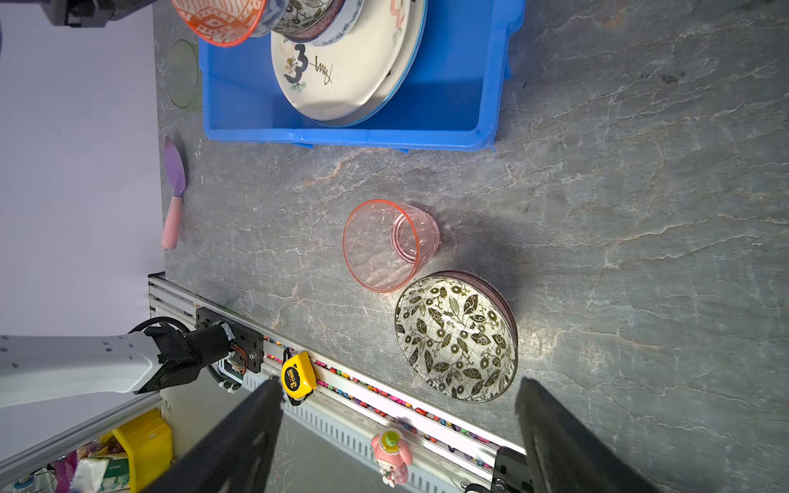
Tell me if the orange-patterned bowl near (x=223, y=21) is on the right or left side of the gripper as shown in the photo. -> left
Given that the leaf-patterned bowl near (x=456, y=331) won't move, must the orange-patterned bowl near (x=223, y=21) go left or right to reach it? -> right
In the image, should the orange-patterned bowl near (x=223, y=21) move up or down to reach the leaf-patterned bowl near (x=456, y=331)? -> down
